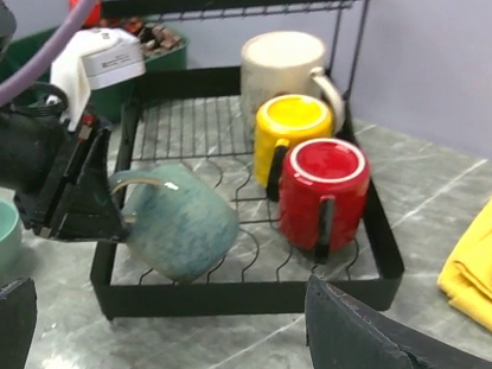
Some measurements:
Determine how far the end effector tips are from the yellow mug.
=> 40.5 cm
